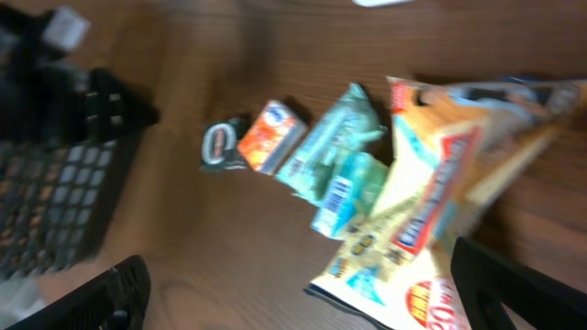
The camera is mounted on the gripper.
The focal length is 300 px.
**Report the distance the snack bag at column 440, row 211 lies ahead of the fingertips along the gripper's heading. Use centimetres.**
Approximately 6.9cm.

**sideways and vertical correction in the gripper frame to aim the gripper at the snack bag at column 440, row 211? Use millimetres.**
It's 84mm right and 22mm down.

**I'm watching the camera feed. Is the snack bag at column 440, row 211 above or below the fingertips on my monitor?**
In the picture, the snack bag at column 440, row 211 is above the fingertips.

